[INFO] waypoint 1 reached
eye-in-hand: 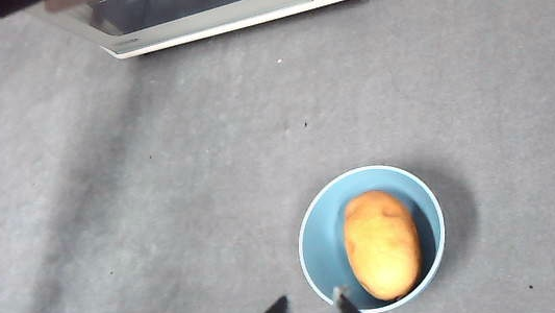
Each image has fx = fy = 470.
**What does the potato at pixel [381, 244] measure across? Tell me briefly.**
In reality, the potato at pixel [381, 244] is 2.2 in wide.

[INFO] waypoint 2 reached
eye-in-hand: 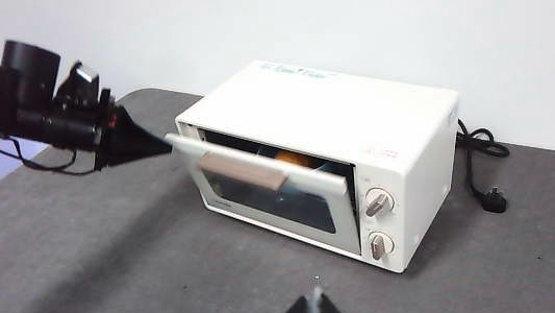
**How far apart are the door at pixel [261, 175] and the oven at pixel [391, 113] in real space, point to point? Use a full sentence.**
The oven at pixel [391, 113] lies at a distance from the door at pixel [261, 175] of about 7.6 in.

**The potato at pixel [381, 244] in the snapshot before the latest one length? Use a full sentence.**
The longest visible dimension of the potato at pixel [381, 244] in the snapshot before the latest one is 3.6 in.

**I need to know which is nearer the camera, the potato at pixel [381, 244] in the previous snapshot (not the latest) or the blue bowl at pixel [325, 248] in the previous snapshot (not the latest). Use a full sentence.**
Between the blue bowl at pixel [325, 248] in the previous snapshot (not the latest) and the potato at pixel [381, 244] in the previous snapshot (not the latest), the nearer to the camera turns out to be the potato.

